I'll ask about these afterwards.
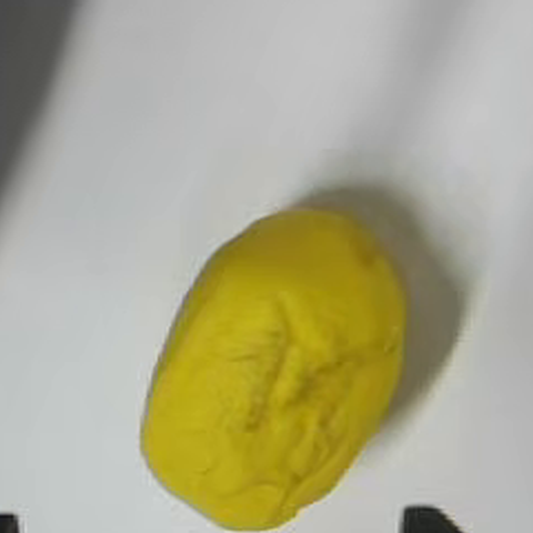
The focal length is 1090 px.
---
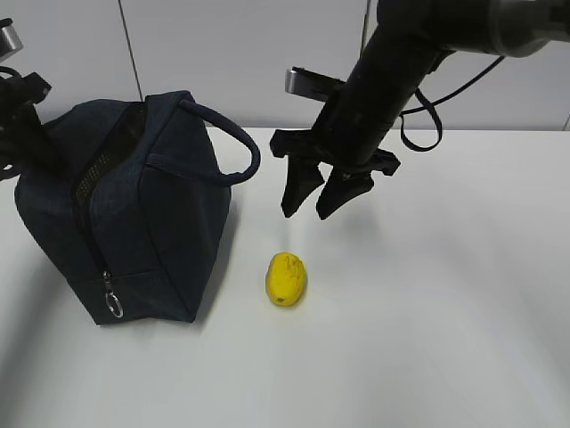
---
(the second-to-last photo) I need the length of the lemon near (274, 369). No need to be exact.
Best guess, 64mm.
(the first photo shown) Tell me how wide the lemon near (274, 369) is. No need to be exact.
That'd be about 43mm.
